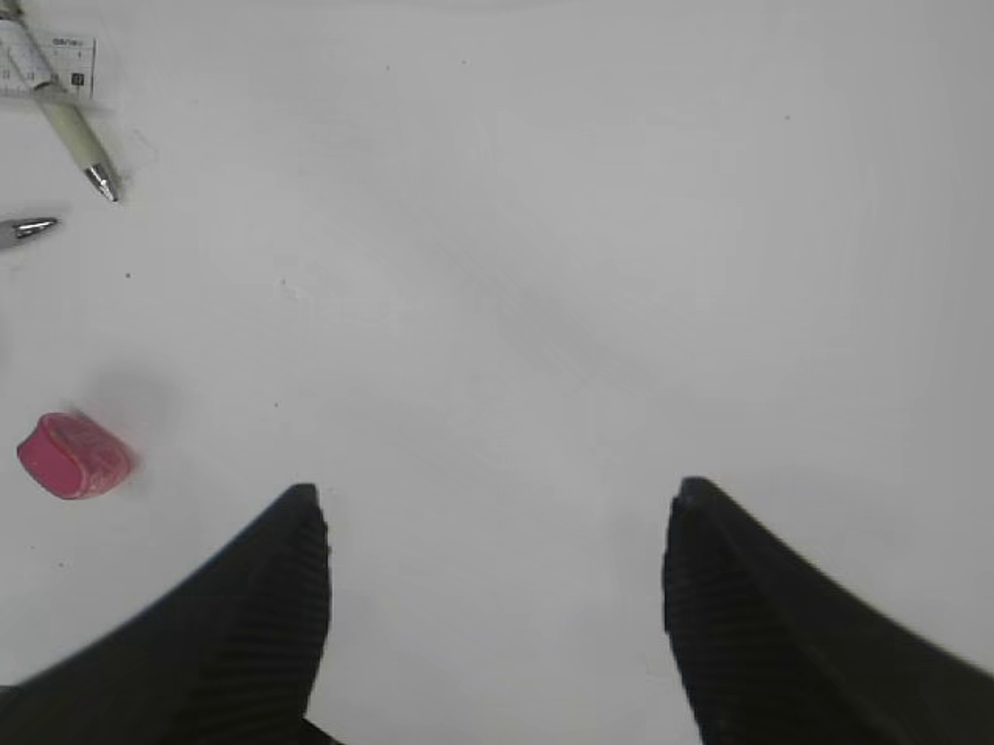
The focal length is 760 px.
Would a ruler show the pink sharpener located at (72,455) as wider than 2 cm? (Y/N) Y
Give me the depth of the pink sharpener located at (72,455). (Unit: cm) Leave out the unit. 31.0
